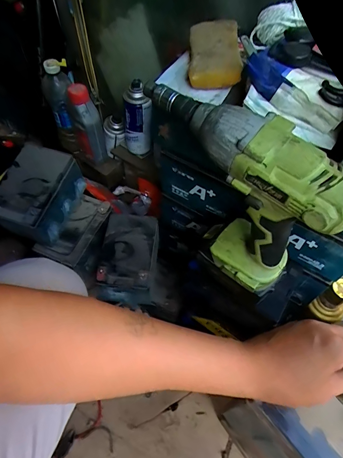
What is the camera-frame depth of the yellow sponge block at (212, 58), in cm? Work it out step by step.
Edges: (215, 20), (215, 89)
True span across the view ≈ 8.0 cm
Apparent span = 89 - 20 = 69 px
Focal length ≈ 320 px
Depth = focal length · true span / apparent span = 320 · 8.0 / 69 = 37.1 cm
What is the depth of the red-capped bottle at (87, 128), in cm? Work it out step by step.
Edges: (75, 83), (98, 164)
True span across the view ≈ 19.9 cm
Apparent span = √((98 - 75)² + (164 - 83)²) = 84 px
Depth = focal length · true span / apparent span = 320 · 19.9 / 84 = 75.8 cm
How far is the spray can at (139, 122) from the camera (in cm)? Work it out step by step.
Edges: (136, 79), (140, 156)
True span across the view ≈ 17.1 cm
Apparent span = √((140 - 136)² + (156 - 79)²) = 77 px
Depth = focal length · true span / apparent span = 320 · 17.1 / 77 = 71.1 cm
